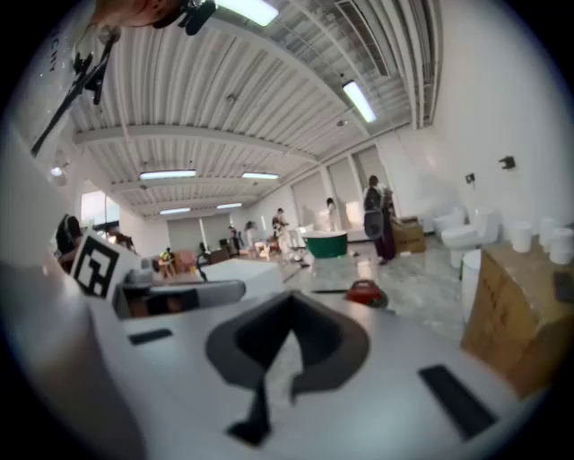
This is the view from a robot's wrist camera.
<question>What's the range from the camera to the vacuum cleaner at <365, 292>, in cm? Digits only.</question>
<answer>73.3</answer>
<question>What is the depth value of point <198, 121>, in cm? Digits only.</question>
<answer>161.6</answer>
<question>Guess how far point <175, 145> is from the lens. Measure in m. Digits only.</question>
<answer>1.889</answer>
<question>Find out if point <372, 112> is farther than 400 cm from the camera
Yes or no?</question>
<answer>no</answer>
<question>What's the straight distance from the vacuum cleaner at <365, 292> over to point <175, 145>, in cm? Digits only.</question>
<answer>351.0</answer>
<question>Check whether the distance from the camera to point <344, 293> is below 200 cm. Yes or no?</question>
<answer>yes</answer>
